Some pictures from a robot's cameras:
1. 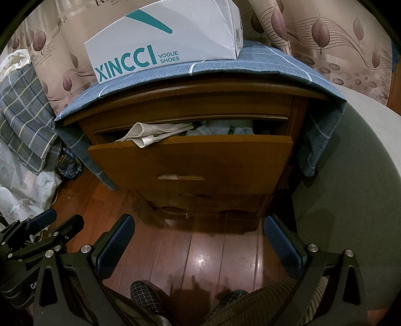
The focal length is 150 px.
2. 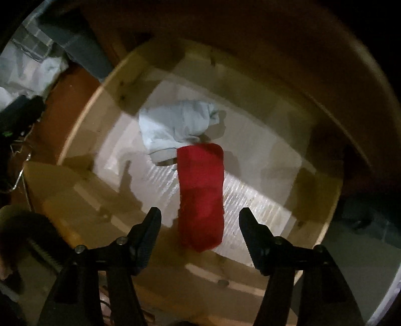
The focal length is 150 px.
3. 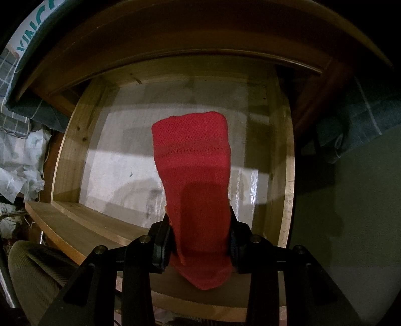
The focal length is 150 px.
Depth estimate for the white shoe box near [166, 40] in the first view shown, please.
I'd estimate 0.152 metres.
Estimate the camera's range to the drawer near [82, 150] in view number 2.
Approximately 0.178 metres.
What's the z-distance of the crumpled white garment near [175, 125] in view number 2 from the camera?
That's 0.177 metres.
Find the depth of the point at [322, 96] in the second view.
Depth: 0.073 metres.
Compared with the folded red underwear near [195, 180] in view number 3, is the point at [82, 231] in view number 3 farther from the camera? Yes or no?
Yes.
